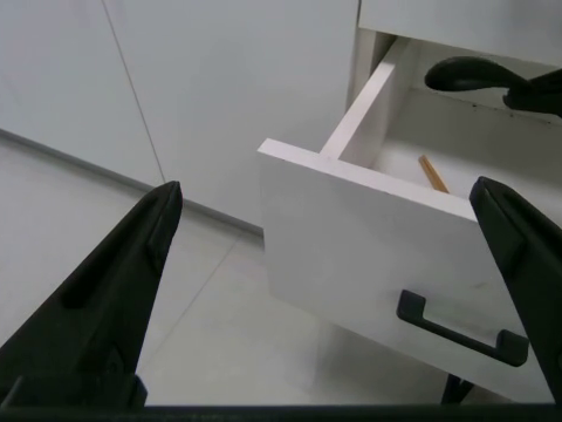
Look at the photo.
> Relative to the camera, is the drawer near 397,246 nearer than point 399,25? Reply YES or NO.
YES
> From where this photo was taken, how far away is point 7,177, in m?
around 0.99 meters
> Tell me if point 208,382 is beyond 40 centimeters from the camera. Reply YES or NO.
YES
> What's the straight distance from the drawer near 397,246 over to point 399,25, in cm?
around 26 centimeters
